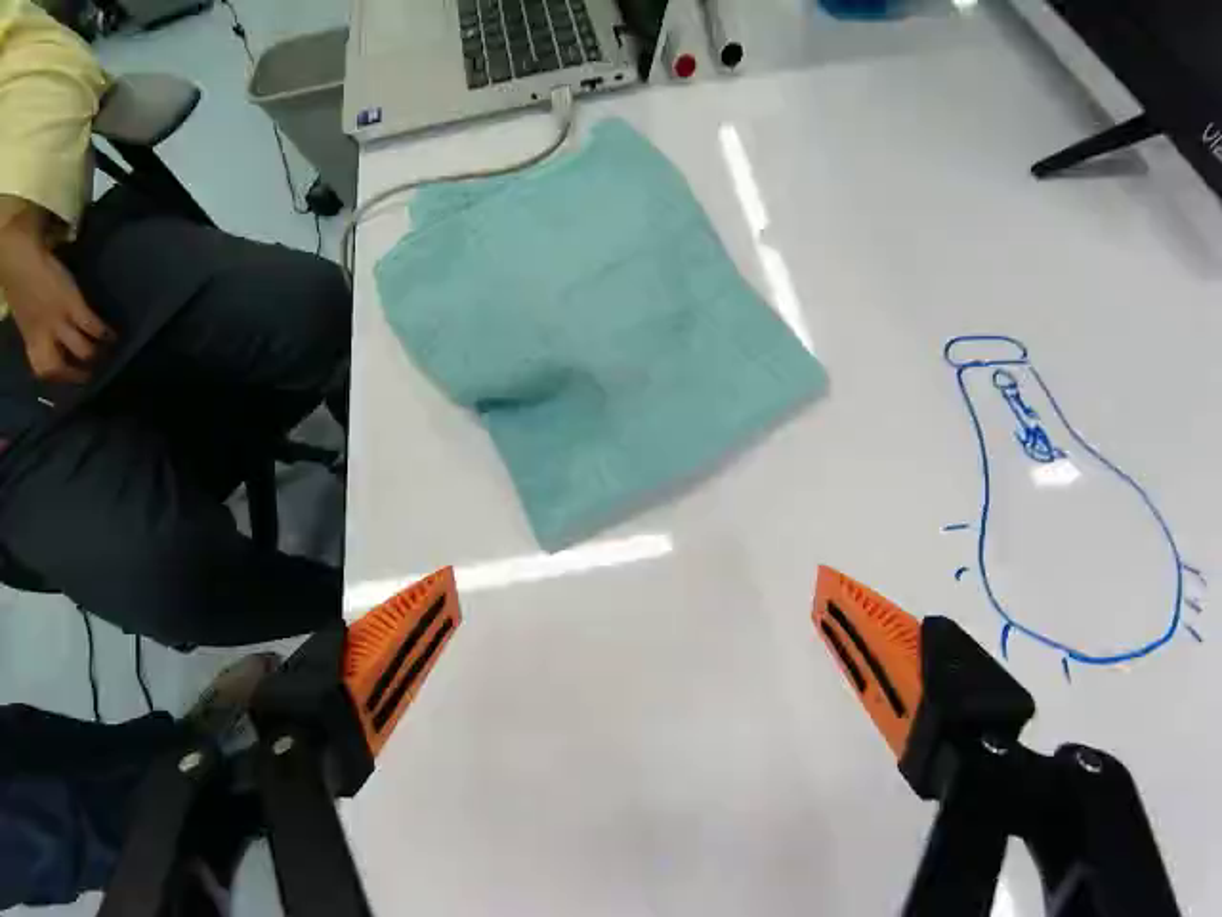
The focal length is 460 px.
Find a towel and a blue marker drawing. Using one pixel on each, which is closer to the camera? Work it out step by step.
Towel: pixel (602, 316), depth ≈ 23.6 cm
Blue marker drawing: pixel (1079, 514), depth ≈ 21.4 cm
Depths: 21.4 < 23.6
Answer: blue marker drawing
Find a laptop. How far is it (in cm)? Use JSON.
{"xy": [497, 50], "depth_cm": 34.9}
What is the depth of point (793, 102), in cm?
32.4
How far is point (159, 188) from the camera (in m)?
0.616
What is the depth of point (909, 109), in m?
0.315
